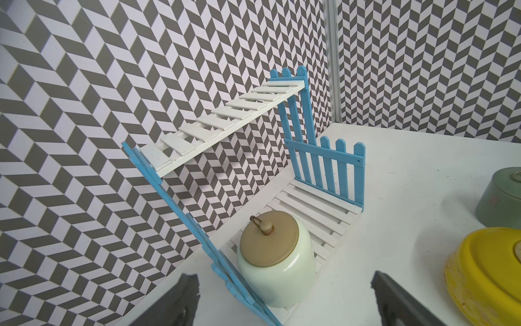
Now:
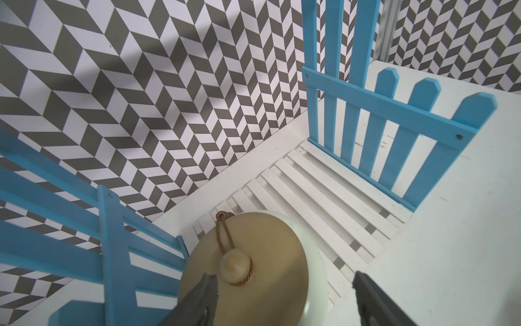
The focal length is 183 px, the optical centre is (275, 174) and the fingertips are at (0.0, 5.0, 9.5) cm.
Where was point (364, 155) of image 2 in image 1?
[328, 181]
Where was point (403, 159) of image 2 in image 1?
[346, 178]
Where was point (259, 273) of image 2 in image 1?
[274, 231]
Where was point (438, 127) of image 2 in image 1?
[350, 158]
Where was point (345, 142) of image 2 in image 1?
[316, 175]
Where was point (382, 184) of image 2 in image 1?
[342, 195]
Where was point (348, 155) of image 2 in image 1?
[320, 183]
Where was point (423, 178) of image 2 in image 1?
[357, 186]
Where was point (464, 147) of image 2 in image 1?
[363, 165]
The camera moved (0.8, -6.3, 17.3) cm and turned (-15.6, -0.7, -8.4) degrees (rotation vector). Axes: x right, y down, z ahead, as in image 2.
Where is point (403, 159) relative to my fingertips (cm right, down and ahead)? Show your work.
Match in image 1: (346, 178)
Lens distortion: small
Without the rotation = (346, 178) rotated by (15.6, 0.7, 8.4) degrees = (353, 138)
Parallax in x = 353 - 403 = -50 px
Pixels from centre = 353 - 275 = 78 px
Depth = (focal length * move right - pixels from centre * move ahead) / parallax = (183 * 0.8 - 78 * 17.3) / (-50) = (146.4 - 1349.4) / (-50) = -1203 / (-50) = 24.1 cm
Right of the camera = (x - centre x) * depth / focal length = (403 - 275) * 24.1 / 183 = 16.9 cm
Down from the camera = (y - centre y) * depth / focal length = (159 - 174) * 24.1 / 183 = -2.0 cm
From the fingertips = (right, down, depth) - fingertips = (16.9, -2.0, 24.1) - (0.0, 5.0, 9.5) = (16.9, -7.0, 14.6) cm
Between the fingers? no
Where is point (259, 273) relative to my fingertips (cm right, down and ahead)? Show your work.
Match in image 1: (274, 231)
Lens distortion: small
Without the rotation = (274, 231) rotated by (15.6, 0.7, 8.4) degrees = (272, 179)
Parallax in y = 179 - 273 = -94 px
Pixels from centre = 179 - 174 = 5 px
Depth = (focal length * move down - pixels from centre * move ahead) / parallax = (183 * (-6.3) - 5 * 17.3) / (-94) = (-1152.9 - 86.5) / (-94) = -1239.4 / (-94) = 13.2 cm
Right of the camera: about -1.2 cm
Down from the camera: about 6.7 cm
From the fingertips = (right, down, depth) - fingertips = (-1.2, 6.7, 13.2) - (0.0, 5.0, 9.5) = (-1.2, 1.7, 3.7) cm
Between the fingers? no
